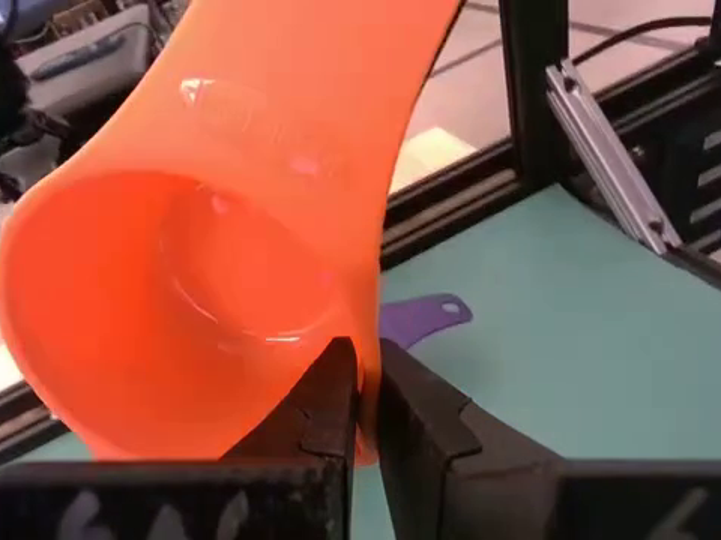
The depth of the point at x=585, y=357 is 29.9 centimetres.
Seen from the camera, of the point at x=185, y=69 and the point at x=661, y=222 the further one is the point at x=661, y=222.
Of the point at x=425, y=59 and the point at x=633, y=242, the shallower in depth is the point at x=425, y=59.
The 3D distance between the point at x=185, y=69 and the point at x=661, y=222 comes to 35.4 centimetres.
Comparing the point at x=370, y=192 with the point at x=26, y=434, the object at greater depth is the point at x=26, y=434.
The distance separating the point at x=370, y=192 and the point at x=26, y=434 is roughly 39.1 centimetres.
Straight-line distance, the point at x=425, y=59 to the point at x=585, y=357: 24.8 centimetres.
